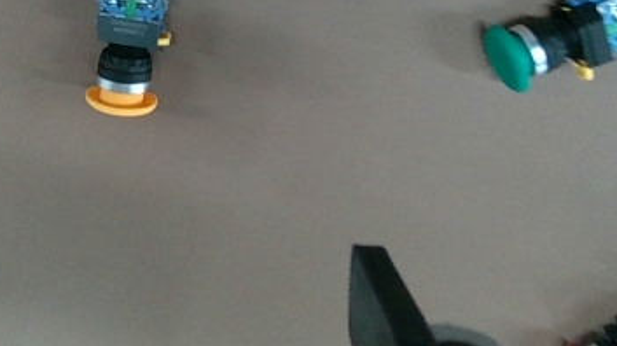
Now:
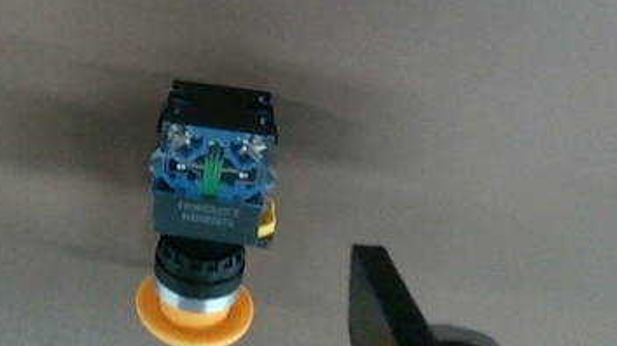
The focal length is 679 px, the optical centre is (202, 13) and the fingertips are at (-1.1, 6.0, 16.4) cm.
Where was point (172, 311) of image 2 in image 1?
[108, 95]
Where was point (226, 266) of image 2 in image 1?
[140, 64]
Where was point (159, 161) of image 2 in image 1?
out of view
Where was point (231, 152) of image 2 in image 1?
out of view
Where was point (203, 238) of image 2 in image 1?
[126, 44]
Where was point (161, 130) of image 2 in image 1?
out of view
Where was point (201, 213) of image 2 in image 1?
[124, 27]
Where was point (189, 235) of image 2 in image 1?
[117, 41]
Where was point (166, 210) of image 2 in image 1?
[104, 25]
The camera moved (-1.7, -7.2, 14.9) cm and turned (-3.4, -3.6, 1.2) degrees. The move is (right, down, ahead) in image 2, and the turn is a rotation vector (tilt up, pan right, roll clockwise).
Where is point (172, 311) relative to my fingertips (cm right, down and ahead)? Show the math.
Match in image 1: (108, 95)
Lens distortion: small
Corrected for the turn = (108, 95) rotated by (3.4, 3.6, -1.2) degrees = (153, 55)
Parallax in y = 55 - 311 = -256 px
Pixels from centre = 55 - 13 = 42 px
Depth = (focal length * move down - pixels from centre * move ahead) / parallax = (679 * (-7.2) - 42 * 14.9) / (-256) = (-4888.8 - 625.8) / (-256) = -5514.6 / (-256) = 21.5 cm
Right of the camera = (x - centre x) * depth / focal length = (172 - 202) * 21.5 / 679 = -0.9 cm
Down from the camera = (y - centre y) * depth / focal length = (311 - 13) * 21.5 / 679 = 9.4 cm
From the fingertips = (right, down, depth) - fingertips = (-0.9, 9.4, 21.5) - (-1.1, 6.0, 16.4) = (0.2, 3.4, 5.1) cm
Between the fingers? no
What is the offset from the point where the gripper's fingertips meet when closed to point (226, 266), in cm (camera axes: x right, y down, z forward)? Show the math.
Match in image 1: (140, 64)
Lens distortion: small
Corrected for the turn = (140, 64) rotated by (3.4, 3.6, -1.2) degrees = (184, 24)
Parallax in y = 24 - 266 = -242 px
Pixels from centre = 24 - 13 = 11 px
Depth = (focal length * move down - pixels from centre * move ahead) / parallax = (679 * (-7.2) - 11 * 14.9) / (-242) = (-4888.8 - 163.9) / (-242) = -5052.7 / (-242) = 20.9 cm
Right of the camera = (x - centre x) * depth / focal length = (226 - 202) * 20.9 / 679 = 0.7 cm
Down from the camera = (y - centre y) * depth / focal length = (266 - 13) * 20.9 / 679 = 7.8 cm
From the fingertips = (right, down, depth) - fingertips = (0.7, 7.8, 20.9) - (-1.1, 6.0, 16.4) = (1.8, 1.8, 4.5) cm
Between the fingers? no
